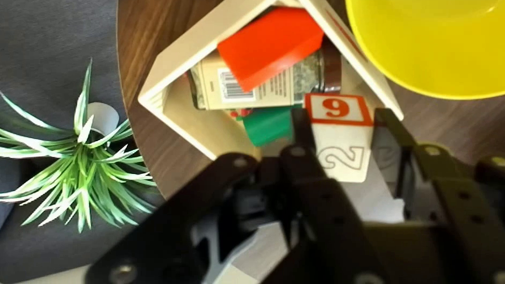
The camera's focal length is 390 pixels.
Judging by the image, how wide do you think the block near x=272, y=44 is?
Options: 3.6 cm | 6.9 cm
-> 3.6 cm
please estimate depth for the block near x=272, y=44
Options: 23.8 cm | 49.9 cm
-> 23.8 cm
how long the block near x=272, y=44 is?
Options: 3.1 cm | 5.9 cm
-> 5.9 cm
